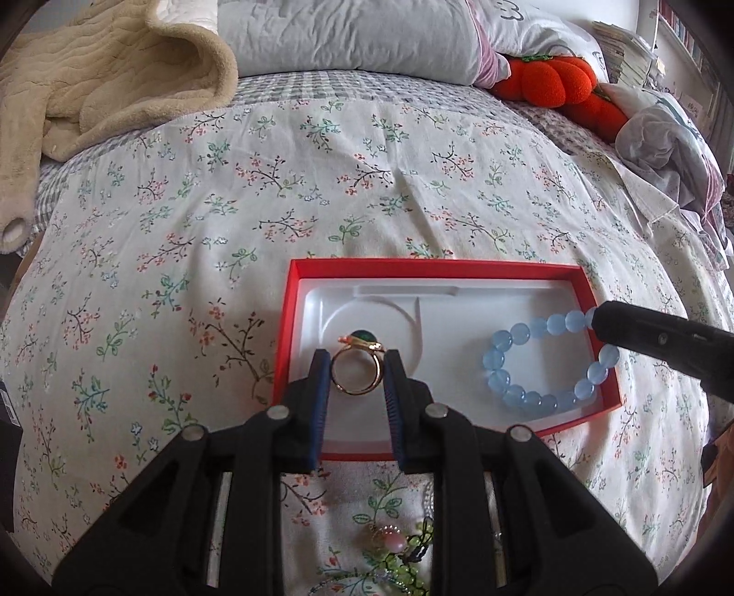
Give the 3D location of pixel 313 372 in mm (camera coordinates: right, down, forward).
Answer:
(-16, 32, 102)

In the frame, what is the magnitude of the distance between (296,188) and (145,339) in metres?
0.203

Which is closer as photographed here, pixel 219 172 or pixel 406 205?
pixel 406 205

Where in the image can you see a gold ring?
(343, 386)

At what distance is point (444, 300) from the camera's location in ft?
0.486

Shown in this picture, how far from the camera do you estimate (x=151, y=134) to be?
0.260 m

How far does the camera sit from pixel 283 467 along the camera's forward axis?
65mm

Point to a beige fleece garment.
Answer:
(115, 77)

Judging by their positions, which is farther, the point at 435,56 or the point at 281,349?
the point at 435,56

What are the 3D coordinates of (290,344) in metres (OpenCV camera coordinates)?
(-0.029, 0.026, 0.124)

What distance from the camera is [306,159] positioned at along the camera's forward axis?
0.282m

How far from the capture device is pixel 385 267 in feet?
0.465

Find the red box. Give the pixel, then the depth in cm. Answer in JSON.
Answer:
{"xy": [431, 267], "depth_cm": 14.1}

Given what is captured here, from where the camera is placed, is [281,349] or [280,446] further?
[281,349]

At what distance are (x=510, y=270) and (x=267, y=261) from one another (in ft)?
0.546

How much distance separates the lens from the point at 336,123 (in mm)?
287

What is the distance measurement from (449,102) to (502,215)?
0.245 metres

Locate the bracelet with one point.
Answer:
(518,333)

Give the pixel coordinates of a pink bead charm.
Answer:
(390, 537)

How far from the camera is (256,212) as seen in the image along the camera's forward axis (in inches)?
9.94

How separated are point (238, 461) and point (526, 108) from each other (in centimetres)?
81.6

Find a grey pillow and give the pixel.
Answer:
[348,37]

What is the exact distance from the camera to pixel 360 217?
0.797 feet
